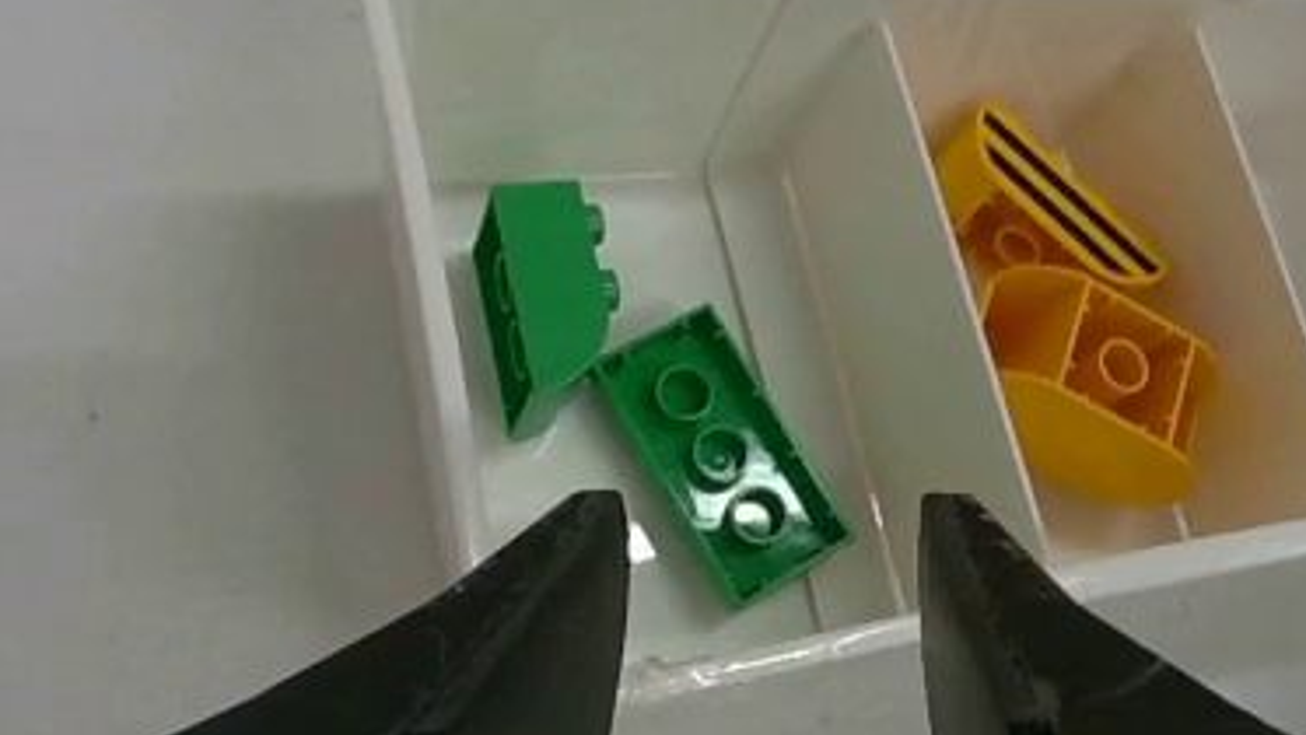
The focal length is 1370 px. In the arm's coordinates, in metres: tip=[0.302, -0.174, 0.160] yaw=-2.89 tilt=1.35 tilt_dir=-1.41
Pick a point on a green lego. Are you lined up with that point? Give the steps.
Green lego: pixel (691, 407)
Where the gripper would land if it went straight down: (647, 655)
Gap right in the image ≈ 0.026 m
Gap up in the image ≈ 0.077 m
Image right, in the arm's axes = (cos(yaw), sin(yaw)) = (cos(-2.89), sin(-2.89)) = (-0.969, -0.249)
Image up, in the arm's axes = (-sin(yaw), cos(yaw)) = (0.249, -0.969)
Move = gap right × image right + gap up × image up = 0.026 × (-0.969, -0.249) + 0.077 × (0.249, -0.969) = (-0.006, -0.081) m
Target = tip + move = (0.302, -0.174) + (-0.006, -0.081) = (0.296, -0.255) m
Length of the move = √((-0.006)² + (-0.081)²) = 0.081 m
Lined up (within 0.02 m)? 0.081 ≥ 0.02, so no
